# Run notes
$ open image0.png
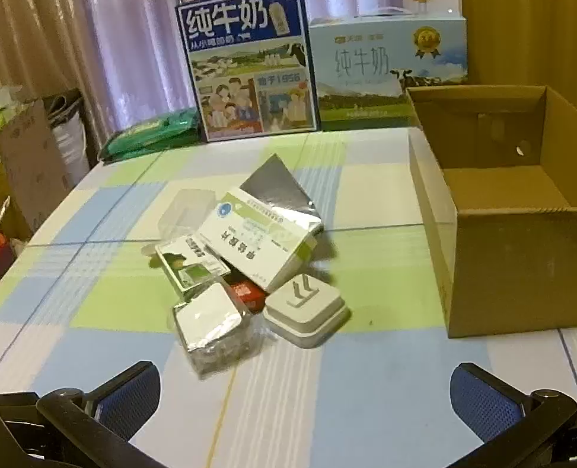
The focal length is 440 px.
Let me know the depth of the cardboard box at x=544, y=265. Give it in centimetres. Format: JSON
{"value_cm": 31.6}
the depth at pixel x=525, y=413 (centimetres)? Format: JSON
{"value_cm": 8.2}
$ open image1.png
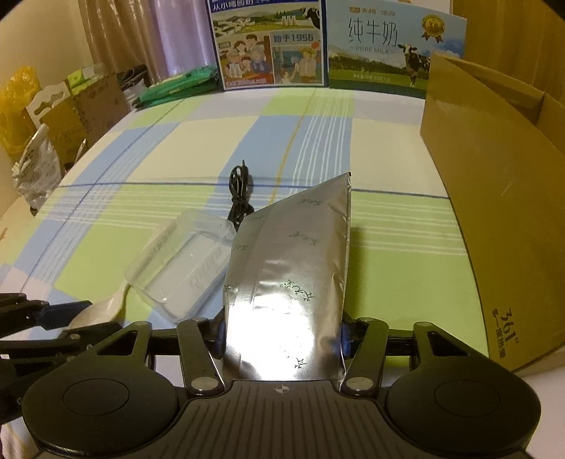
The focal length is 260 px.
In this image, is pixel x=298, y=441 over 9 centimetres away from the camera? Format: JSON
{"value": false}
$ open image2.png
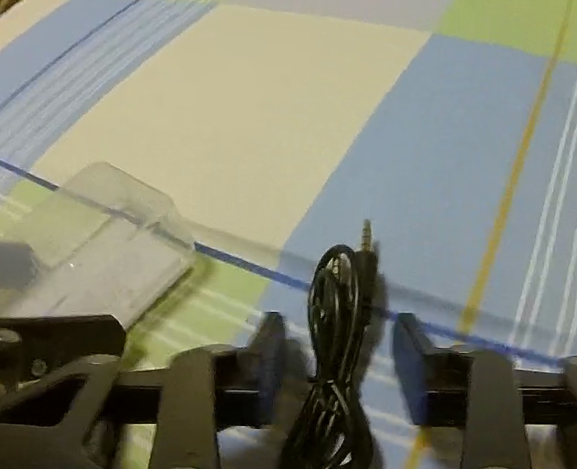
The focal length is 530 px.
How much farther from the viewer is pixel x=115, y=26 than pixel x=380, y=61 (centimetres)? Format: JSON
{"value_cm": 7.2}
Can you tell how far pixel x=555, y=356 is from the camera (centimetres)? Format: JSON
{"value_cm": 15.4}
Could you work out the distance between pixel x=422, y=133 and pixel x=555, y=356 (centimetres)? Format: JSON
{"value_cm": 11.5}
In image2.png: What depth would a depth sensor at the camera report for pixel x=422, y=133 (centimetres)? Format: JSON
{"value_cm": 22.8}
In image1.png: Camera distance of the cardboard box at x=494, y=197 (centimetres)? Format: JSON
{"value_cm": 14.9}
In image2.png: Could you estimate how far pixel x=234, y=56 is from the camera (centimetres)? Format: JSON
{"value_cm": 28.9}
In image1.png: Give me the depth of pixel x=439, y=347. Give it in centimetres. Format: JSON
{"value_cm": 7.3}
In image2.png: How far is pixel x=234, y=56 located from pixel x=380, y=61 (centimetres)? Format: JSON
{"value_cm": 8.2}
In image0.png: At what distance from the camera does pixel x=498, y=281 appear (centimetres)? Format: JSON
{"value_cm": 33.1}
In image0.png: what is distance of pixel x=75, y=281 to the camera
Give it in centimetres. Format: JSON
{"value_cm": 54.3}
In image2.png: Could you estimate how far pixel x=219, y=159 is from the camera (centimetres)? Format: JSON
{"value_cm": 23.6}
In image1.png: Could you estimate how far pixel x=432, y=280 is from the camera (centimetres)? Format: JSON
{"value_cm": 18.6}
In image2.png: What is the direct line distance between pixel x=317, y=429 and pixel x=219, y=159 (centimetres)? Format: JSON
{"value_cm": 13.8}
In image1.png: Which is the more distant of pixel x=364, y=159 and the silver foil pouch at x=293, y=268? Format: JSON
{"value": "pixel x=364, y=159"}
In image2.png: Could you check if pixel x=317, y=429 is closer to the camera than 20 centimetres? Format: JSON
{"value": true}
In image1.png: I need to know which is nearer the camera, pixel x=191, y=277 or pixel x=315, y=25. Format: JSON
{"value": "pixel x=191, y=277"}
